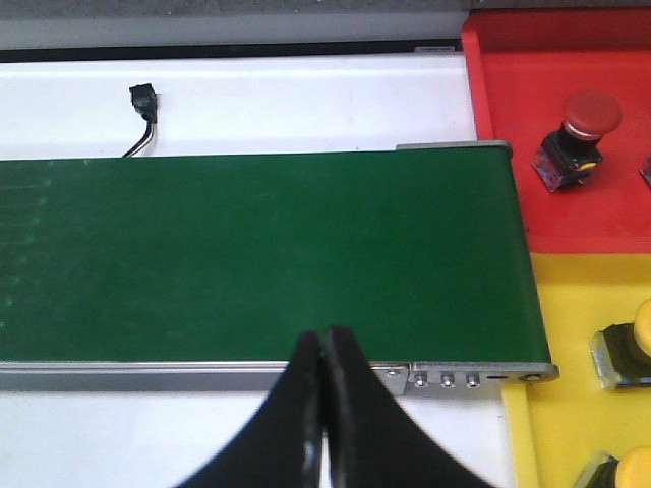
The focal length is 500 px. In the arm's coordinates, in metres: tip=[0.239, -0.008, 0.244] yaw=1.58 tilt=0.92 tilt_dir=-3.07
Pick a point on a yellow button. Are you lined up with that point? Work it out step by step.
Yellow button: at (643, 317)
Where the gripper would land if lowered vertically: (362, 467)
Error right in the picture ≈ 0.157 m
Error up in the picture ≈ 0.071 m
Picture right, in the arm's axes = (cos(yaw), sin(yaw)) = (cos(1.58), sin(1.58)) = (-0.009, 1.000)
Picture up, in the arm's axes = (-sin(yaw), cos(yaw)) = (-1.000, -0.009)
Move = error right · picture right + error up · picture up = 0.157 · (-0.009, 1.000) + 0.071 · (-1.000, -0.009) = (-0.072, 0.156) m
New position = tip + move = (0.239, -0.008) + (-0.072, 0.156) = (0.167, 0.148) m
Length of the move = √((-0.072)² + 0.156²) = 0.172 m
Lined up (within 0.02 m)? 0.172 ≥ 0.02, so no
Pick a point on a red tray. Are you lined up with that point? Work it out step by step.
Red tray: at (530, 58)
Where the gripper would land if lowered vertically: (362, 467)
Error right in the picture ≈ 0.173 m
Error up in the picture ≈ 0.352 m
Picture right, in the arm's axes = (cos(yaw), sin(yaw)) = (cos(1.58), sin(1.58)) = (-0.009, 1.000)
Picture up, in the arm's axes = (-sin(yaw), cos(yaw)) = (-1.000, -0.009)
Move = error right · picture right + error up · picture up = 0.173 · (-0.009, 1.000) + 0.352 · (-1.000, -0.009) = (-0.354, 0.170) m
New position = tip + move = (0.239, -0.008) + (-0.354, 0.170) = (-0.115, 0.162) m
Length of the move = √((-0.354)² + 0.170²) = 0.393 m
Lined up (within 0.02 m)? 0.393 ≥ 0.02, so no
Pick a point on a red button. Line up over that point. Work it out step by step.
Red button: at (593, 112)
Where the gripper would land if lowered vertically: (362, 467)
Error right in the picture ≈ 0.167 m
Error up in the picture ≈ 0.213 m
Picture right, in the arm's axes = (cos(yaw), sin(yaw)) = (cos(1.58), sin(1.58)) = (-0.009, 1.000)
Picture up, in the arm's axes = (-sin(yaw), cos(yaw)) = (-1.000, -0.009)
Move = error right · picture right + error up · picture up = 0.167 · (-0.009, 1.000) + 0.213 · (-1.000, -0.009) = (-0.215, 0.165) m
New position = tip + move = (0.239, -0.008) + (-0.215, 0.165) = (0.024, 0.157) m
Length of the move = √((-0.215)² + 0.165²) = 0.271 m
Lined up already (within 0.02 m)? 0.271 ≥ 0.02, so no
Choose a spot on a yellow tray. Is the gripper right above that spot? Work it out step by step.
Yellow tray: at (566, 419)
Where the gripper would land if lowered vertically: (362, 467)
Error right in the picture ≈ 0.127 m
Error up in the picture ≈ 0.034 m
Picture right, in the arm's axes = (cos(yaw), sin(yaw)) = (cos(1.58), sin(1.58)) = (-0.009, 1.000)
Picture up, in the arm's axes = (-sin(yaw), cos(yaw)) = (-1.000, -0.009)
Move = error right · picture right + error up · picture up = 0.127 · (-0.009, 1.000) + 0.034 · (-1.000, -0.009) = (-0.035, 0.127) m
New position = tip + move = (0.239, -0.008) + (-0.035, 0.127) = (0.204, 0.119) m
Length of the move = √((-0.035)² + 0.127²) = 0.132 m
Lined up (within 0.02 m)? 0.132 ≥ 0.02, so no
